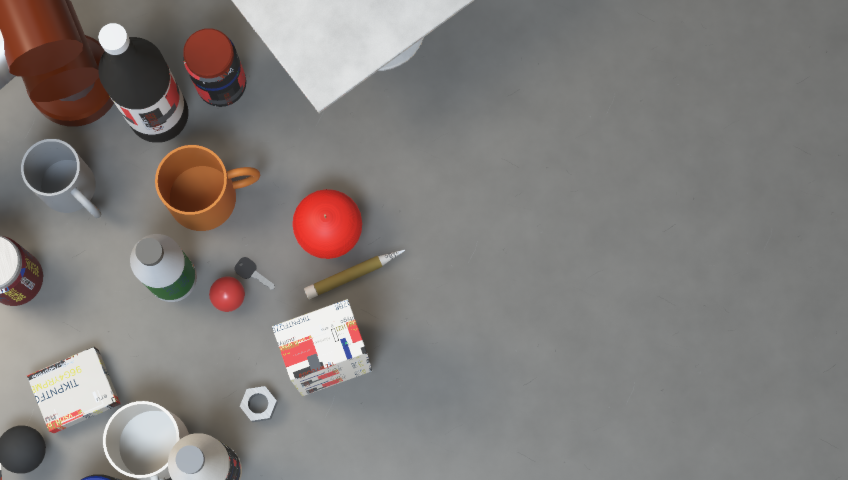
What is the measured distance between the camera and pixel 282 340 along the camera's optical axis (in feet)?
5.989

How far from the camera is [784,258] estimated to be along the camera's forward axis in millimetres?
2018

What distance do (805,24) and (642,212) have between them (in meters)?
0.322

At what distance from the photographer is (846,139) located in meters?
2.047

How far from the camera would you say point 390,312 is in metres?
2.006

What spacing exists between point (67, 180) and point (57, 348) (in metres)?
0.209

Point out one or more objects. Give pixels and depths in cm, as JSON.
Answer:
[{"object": "ball", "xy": [21, 449], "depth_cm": 192.0}, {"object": "mug", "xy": [59, 177], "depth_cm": 203.7}]

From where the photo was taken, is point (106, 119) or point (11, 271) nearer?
point (11, 271)

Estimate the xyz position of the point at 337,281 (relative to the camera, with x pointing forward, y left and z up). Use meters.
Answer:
(1.999, 0.105, -0.050)

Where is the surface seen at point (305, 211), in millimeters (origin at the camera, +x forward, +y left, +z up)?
(1959, 141, 34)

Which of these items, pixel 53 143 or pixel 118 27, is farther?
pixel 53 143

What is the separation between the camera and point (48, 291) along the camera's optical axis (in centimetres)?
201.3

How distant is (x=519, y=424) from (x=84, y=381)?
20.57 inches

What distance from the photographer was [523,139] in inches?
80.66

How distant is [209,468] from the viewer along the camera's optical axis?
5.895 feet

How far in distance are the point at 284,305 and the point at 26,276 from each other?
0.308 m

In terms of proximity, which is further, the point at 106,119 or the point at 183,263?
the point at 106,119

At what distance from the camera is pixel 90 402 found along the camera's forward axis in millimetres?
1957
